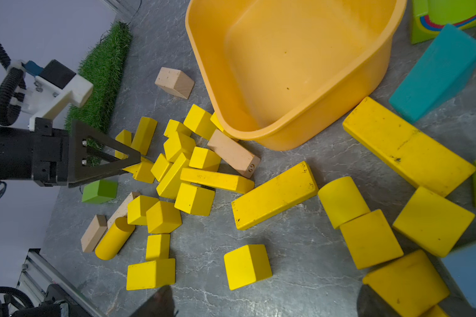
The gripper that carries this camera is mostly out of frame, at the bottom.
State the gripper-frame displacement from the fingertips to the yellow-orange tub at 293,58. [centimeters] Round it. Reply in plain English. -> The fingertips need to go 3 centimeters to the right, 10 centimeters up and 21 centimeters forward.
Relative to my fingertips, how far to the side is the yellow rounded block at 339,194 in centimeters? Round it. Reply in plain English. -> Roughly 6 centimeters to the right.
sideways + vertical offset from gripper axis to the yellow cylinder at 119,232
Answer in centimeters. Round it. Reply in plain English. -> The sideways and vertical offset from the gripper's axis to the yellow cylinder at 119,232 is 21 centimeters to the left and 11 centimeters down.
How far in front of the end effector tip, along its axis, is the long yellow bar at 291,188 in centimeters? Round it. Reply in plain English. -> Around 11 centimeters forward.
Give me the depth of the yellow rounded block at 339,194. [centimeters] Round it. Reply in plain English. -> Roughly 16 centimeters.
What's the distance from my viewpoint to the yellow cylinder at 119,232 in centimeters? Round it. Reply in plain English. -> About 31 centimeters from the camera.
